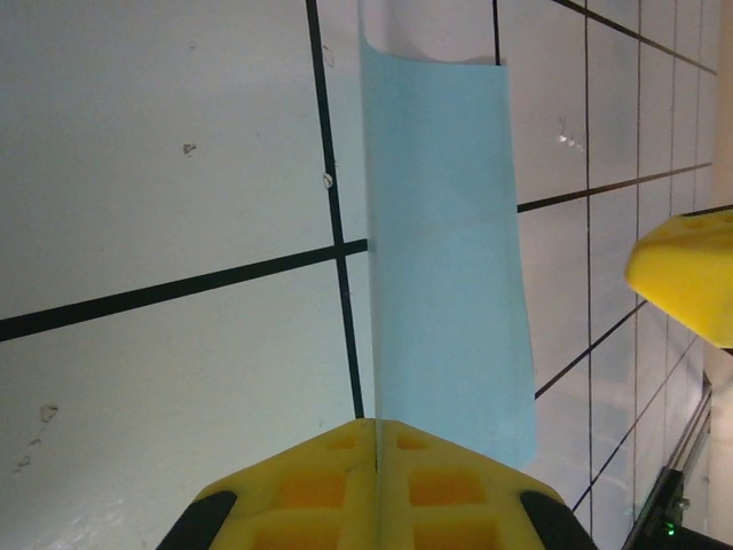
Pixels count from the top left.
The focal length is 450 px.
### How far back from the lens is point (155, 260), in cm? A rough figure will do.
About 10 cm

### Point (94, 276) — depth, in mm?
About 92 mm

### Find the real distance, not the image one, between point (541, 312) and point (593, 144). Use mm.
About 114 mm

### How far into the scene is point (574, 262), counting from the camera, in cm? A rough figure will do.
About 26 cm

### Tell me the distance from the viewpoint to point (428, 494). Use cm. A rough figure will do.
About 7 cm

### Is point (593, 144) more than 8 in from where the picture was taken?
Yes

